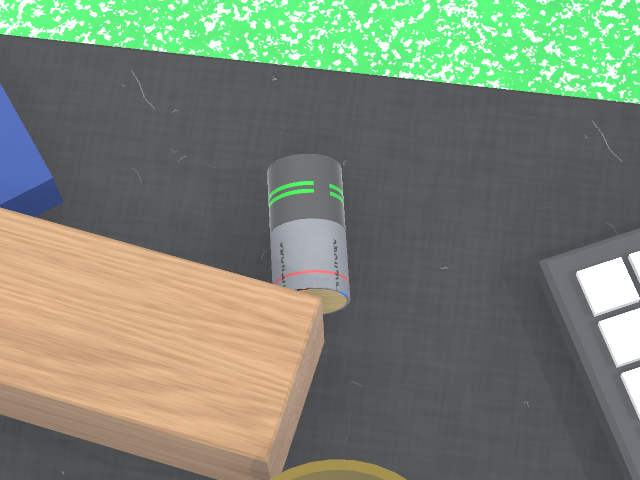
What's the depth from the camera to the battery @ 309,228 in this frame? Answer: 51.7 centimetres
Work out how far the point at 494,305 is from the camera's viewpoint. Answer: 53.3 centimetres
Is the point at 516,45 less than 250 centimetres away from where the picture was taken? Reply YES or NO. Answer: YES
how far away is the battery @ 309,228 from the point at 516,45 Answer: 85.2 centimetres
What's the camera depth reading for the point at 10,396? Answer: 49.2 centimetres
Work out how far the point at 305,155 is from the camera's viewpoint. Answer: 52.8 centimetres
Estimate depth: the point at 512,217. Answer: 54.6 centimetres
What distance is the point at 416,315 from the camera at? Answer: 53.2 centimetres
